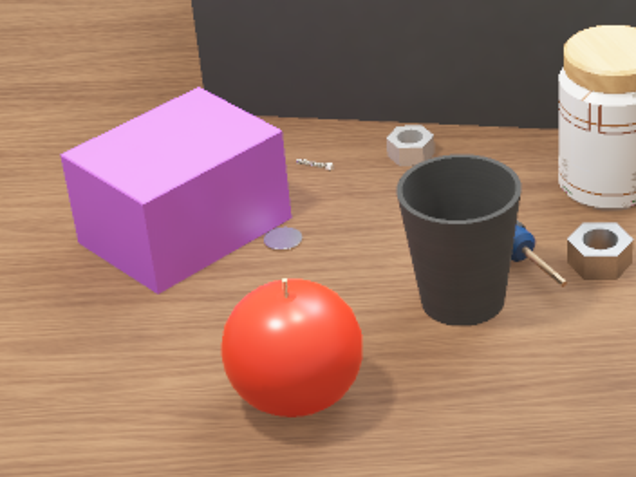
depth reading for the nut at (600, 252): 0.928m
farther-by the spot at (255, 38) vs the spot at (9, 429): 0.200m
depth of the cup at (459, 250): 0.873m
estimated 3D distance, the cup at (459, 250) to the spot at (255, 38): 0.265m
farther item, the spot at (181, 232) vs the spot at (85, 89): the spot at (85, 89)
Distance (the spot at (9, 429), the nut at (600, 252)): 0.329m
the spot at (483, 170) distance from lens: 0.910m
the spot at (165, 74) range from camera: 1.160m
